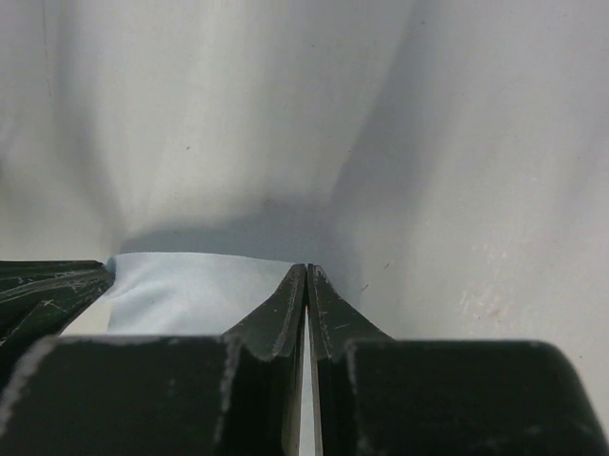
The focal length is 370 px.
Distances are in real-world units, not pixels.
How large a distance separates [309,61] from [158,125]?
79 millimetres

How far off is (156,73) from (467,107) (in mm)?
136

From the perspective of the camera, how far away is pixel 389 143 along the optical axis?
14.9 cm

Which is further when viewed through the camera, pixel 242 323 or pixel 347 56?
pixel 347 56

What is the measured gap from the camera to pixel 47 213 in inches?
8.25

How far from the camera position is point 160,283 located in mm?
198

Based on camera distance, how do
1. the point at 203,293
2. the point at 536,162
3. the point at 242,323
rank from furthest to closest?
1. the point at 203,293
2. the point at 536,162
3. the point at 242,323

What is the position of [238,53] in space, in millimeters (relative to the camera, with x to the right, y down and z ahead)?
(-30, -75, 157)

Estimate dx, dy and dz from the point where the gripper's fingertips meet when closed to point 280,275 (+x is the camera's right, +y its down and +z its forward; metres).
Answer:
(-0.012, 0.004, 0.027)

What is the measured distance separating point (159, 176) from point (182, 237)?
32 mm

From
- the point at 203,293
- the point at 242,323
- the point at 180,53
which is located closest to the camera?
the point at 242,323

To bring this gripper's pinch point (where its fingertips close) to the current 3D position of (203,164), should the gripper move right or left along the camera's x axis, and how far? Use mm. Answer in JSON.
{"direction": "left", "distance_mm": 48}

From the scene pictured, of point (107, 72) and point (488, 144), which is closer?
point (488, 144)

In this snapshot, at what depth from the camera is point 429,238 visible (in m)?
0.15

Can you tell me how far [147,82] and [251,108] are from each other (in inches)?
2.16

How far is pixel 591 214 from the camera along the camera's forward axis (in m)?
0.13

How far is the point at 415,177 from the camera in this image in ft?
0.49

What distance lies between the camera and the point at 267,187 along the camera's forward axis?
0.17 metres

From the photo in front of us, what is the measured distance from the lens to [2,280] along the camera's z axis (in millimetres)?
136

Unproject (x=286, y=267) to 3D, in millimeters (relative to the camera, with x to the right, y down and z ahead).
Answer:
(-10, 17, 174)

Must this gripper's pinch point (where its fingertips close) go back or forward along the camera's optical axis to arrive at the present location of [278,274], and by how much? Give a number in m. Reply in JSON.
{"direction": "forward", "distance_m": 0.027}

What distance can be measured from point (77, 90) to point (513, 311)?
0.746 ft

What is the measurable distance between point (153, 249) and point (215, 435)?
0.590 feet

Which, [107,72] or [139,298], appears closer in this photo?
[107,72]

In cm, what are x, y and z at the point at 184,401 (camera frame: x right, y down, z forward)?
(-1.1, 1.4, 3.1)

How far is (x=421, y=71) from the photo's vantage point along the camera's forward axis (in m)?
0.14

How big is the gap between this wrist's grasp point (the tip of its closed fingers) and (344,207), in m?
0.03
